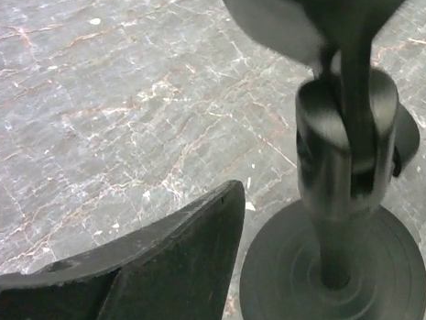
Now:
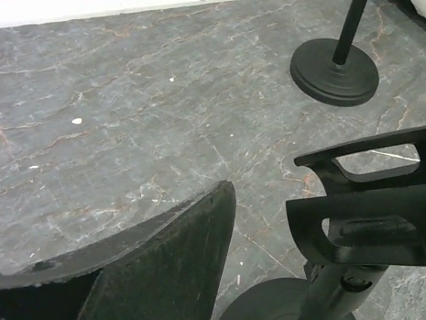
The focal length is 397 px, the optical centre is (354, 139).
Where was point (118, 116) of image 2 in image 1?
[135, 15]
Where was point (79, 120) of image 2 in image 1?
[97, 20]
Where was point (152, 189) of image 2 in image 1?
[164, 88]
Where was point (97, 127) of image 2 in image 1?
[114, 27]
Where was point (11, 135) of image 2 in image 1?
[34, 37]
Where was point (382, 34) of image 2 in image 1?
out of view
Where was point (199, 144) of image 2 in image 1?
[217, 40]
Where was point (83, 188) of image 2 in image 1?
[97, 87]
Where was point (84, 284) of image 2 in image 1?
on the gripper
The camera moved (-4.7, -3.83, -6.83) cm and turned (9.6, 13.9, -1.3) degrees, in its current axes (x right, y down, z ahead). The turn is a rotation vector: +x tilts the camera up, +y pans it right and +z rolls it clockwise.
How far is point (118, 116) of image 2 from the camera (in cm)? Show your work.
In image 1: (135, 15)
Lens distortion: small
Without the rotation = (135, 15) rotated by (-9.6, -13.9, 1.3) degrees = (3, 63)
Parallax in x = 3 − 118 = -115 px
Pixels from centre = 3 − 354 = -351 px
Depth = (focal length × move right − pixels from centre × move ahead) ÷ parallax = (397 × (-4.7) − (-351) × (-6.83)) ÷ (-115) = (-1865.9 − 2397.33) ÷ (-115) = -4263.23 ÷ (-115) = 37.1 cm
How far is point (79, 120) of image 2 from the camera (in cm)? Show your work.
In image 1: (97, 20)
Lens distortion: small
Without the rotation = (97, 20) rotated by (-9.6, -13.9, 1.3) degrees = (-50, 64)
Parallax in x = -50 − 79 = -129 px
Pixels from centre = -50 − 354 = -404 px
Depth = (focal length × move right − pixels from centre × move ahead) ÷ parallax = (397 × (-4.7) − (-404) × (-6.83)) ÷ (-129) = (-1865.9 − 2759.32) ÷ (-129) = -4625.22 ÷ (-129) = 35.9 cm
